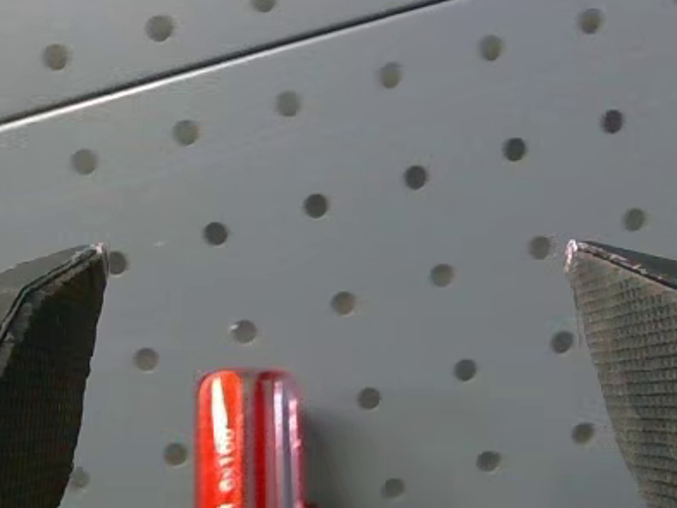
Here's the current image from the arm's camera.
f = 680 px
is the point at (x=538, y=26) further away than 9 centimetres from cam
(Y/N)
Y.
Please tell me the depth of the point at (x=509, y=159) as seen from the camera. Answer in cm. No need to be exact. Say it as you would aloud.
Twenty centimetres.
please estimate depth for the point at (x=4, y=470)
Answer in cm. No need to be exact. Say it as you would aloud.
Seven centimetres.
